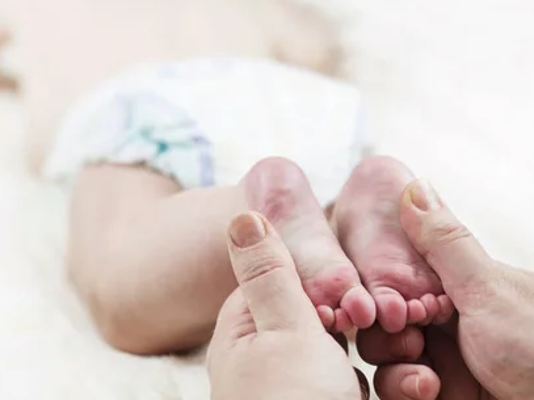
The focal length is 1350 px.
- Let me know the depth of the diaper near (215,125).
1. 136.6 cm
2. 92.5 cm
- 2
